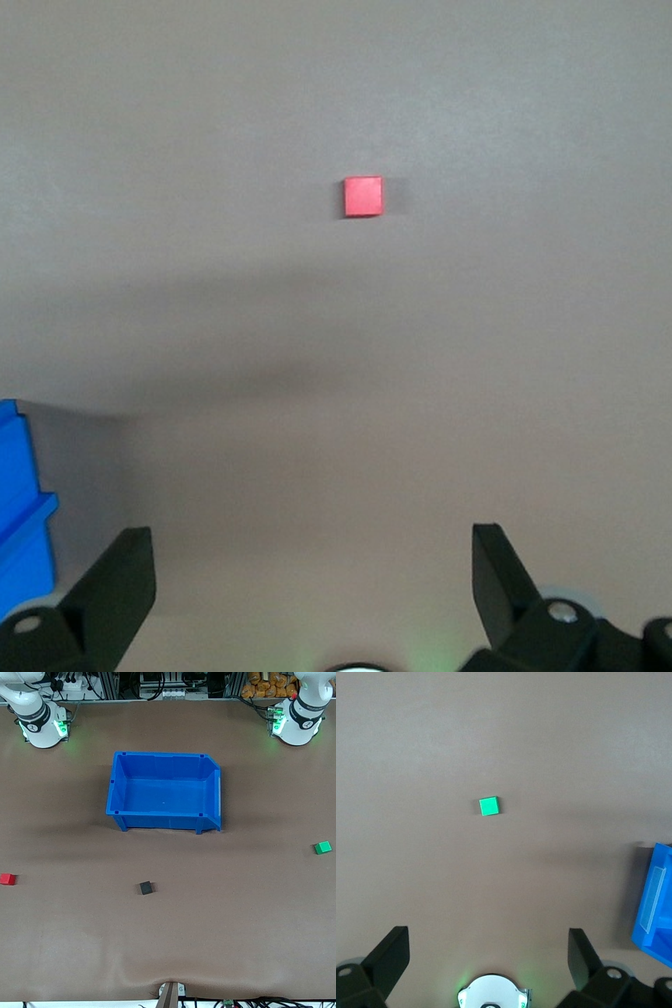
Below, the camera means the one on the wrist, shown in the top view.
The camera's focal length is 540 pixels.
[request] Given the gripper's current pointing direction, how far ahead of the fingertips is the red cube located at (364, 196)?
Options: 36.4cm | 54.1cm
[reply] 36.4cm
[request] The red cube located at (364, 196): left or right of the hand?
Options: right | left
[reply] right
